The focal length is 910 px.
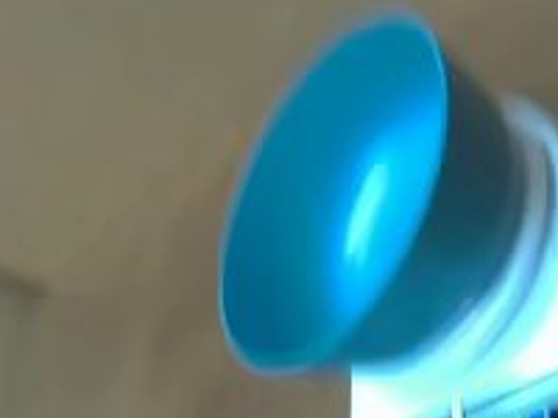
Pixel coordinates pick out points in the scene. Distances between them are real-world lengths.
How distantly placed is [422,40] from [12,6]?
0.464m

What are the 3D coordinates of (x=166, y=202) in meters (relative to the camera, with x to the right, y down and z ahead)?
(-0.106, -0.005, 0.877)

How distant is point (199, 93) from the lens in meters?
0.803

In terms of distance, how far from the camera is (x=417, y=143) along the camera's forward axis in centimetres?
45.2

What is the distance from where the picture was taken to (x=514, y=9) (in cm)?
51.2

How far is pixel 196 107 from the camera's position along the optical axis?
81.7cm

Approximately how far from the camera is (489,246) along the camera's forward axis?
1.177 feet

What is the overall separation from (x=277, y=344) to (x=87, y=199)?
56.4cm

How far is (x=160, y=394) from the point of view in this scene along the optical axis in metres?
0.718

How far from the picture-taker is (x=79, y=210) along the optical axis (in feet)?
3.165

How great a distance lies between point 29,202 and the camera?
3.163 feet

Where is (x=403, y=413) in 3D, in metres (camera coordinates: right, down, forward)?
(0.059, 0.096, 0.418)

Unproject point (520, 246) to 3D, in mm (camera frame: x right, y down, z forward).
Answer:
(101, 16, 373)

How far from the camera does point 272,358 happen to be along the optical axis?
1.294ft

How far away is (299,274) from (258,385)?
0.498 ft

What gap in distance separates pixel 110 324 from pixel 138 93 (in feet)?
0.751
